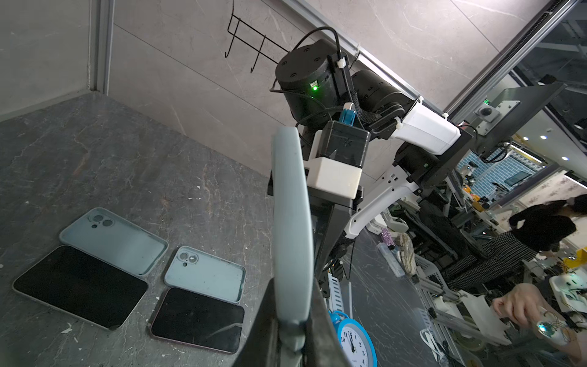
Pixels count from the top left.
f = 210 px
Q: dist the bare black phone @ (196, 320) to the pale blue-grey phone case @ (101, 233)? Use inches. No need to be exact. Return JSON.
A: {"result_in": 9}
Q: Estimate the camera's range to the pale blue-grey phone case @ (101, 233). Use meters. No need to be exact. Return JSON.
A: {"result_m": 0.37}
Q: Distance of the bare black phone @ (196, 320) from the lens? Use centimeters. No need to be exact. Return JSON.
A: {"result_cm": 35}
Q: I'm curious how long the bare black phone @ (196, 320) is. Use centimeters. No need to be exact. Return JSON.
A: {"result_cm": 15}
